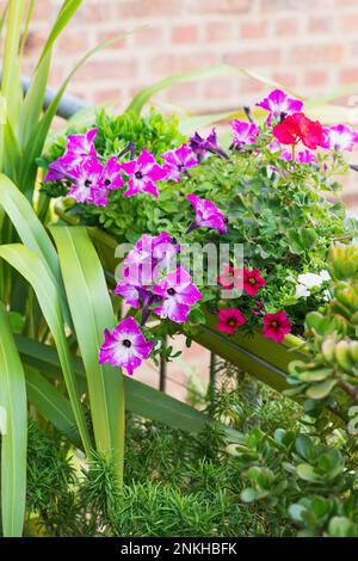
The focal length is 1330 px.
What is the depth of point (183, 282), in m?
1.608
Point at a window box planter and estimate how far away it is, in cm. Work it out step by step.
Pixel: (209, 337)
Opposite edges: (56, 213), (288, 384)
Apparent size = √((288 − 56)² + (384 − 213)²) = 288 px
Real size ≈ 36.8 cm
Depth = focal length × real size / apparent size = 1330 × 36.8 / 288 = 169.9 cm
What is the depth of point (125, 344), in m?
1.609
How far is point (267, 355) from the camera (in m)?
1.665
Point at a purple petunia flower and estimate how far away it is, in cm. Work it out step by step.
Pixel: (124, 346)
Opposite edges: (99, 363), (141, 332)
Apparent size = √((141 − 99)² + (363 − 332)²) = 52 px
Real size ≈ 6.3 cm
Depth = focal length × real size / apparent size = 1330 × 6.3 / 52 = 161.1 cm
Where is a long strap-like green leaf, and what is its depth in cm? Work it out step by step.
Pixel: (92, 334)
Opposite edges: (73, 227), (121, 473)
Apparent size = √((121 − 73)² + (473 − 227)²) = 251 px
Real size ≈ 31.5 cm
Depth = focal length × real size / apparent size = 1330 × 31.5 / 251 = 166.9 cm
